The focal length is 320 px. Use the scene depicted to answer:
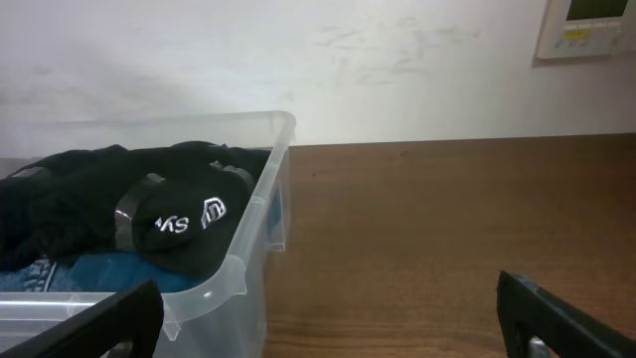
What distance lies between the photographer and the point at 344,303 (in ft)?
0.978

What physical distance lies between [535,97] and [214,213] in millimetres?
565

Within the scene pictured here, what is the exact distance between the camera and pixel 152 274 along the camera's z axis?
22.6 cm

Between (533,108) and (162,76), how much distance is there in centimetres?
65.8

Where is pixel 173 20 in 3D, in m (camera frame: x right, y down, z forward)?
(-0.236, -0.262, 0.532)

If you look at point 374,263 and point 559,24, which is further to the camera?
point 559,24

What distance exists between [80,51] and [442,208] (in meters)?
0.659

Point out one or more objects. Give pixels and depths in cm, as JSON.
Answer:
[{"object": "white wall", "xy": [347, 60], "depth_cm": 54.1}, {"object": "small panel", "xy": [586, 26], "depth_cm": 48.1}, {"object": "black clothes", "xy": [149, 215], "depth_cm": 23.8}]

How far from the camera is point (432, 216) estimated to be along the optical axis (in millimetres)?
401

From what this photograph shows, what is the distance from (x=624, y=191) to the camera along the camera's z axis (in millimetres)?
417

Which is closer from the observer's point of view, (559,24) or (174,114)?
(559,24)

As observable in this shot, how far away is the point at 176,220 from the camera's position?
237 mm

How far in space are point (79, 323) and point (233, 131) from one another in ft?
1.088

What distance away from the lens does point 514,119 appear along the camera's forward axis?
566 millimetres

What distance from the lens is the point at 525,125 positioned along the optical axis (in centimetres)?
56.9

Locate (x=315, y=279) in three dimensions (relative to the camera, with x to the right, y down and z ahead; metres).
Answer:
(0.000, 0.103, 0.326)

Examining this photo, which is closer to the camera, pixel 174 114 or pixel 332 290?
pixel 332 290

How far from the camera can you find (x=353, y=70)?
1.801 feet
